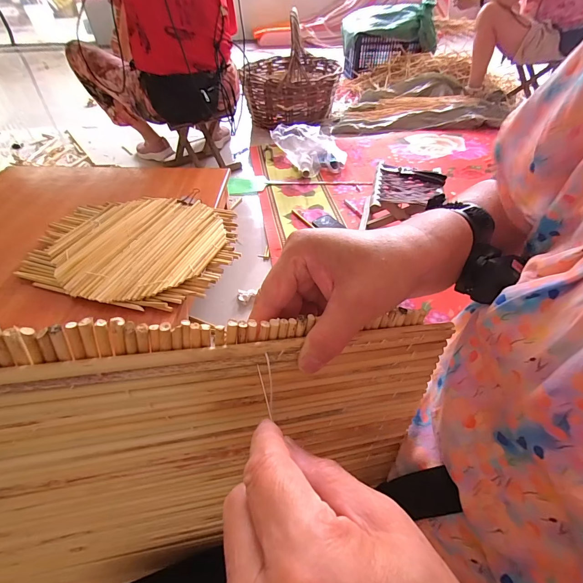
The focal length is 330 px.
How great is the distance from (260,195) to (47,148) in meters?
1.145

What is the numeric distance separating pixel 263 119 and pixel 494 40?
1.273 meters

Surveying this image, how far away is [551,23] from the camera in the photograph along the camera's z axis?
1621mm

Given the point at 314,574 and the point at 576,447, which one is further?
the point at 576,447

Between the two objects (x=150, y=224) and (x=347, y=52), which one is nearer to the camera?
(x=150, y=224)

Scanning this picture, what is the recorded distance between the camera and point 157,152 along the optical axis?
1485 mm

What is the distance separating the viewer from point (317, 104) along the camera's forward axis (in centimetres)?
160.4

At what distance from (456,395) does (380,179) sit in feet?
3.089

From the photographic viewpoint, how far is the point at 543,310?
0.194 meters

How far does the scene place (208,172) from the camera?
96.7 cm

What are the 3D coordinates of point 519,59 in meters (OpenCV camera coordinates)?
(1.236, -1.255, 1.767)

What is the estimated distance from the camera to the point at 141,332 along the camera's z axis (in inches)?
6.40

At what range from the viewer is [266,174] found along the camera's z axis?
1408 mm

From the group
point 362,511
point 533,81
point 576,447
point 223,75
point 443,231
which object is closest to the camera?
point 362,511

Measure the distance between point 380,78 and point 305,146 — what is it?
3.194 feet

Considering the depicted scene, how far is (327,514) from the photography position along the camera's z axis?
0.341 ft

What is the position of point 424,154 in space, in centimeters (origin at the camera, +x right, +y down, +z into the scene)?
(62.6, -64.5, 153.1)

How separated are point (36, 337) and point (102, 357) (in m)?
0.029

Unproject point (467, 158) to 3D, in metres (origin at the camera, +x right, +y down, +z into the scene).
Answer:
(0.812, -0.613, 1.504)

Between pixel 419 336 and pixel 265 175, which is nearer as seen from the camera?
pixel 419 336

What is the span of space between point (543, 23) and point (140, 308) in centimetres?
229.6

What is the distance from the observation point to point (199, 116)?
3.827ft

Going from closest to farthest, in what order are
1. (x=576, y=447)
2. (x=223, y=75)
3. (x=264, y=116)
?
(x=576, y=447)
(x=223, y=75)
(x=264, y=116)
